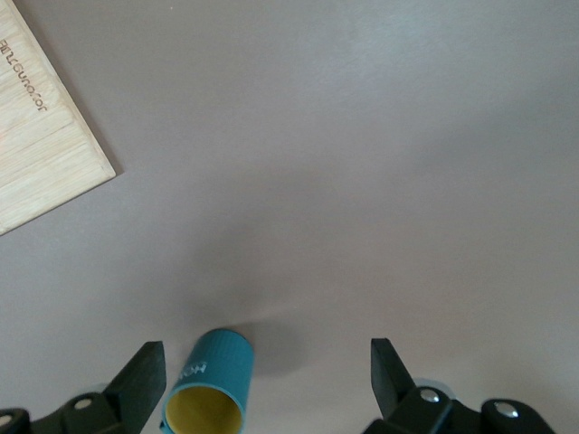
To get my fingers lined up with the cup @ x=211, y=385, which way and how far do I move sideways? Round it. 6 centimeters left.
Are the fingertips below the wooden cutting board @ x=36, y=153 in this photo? Yes.
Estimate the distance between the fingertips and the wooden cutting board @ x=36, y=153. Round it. Approximately 35 centimeters.
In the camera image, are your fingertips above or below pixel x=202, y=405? Above.
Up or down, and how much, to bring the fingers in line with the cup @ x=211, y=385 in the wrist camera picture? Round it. 11 centimeters down.
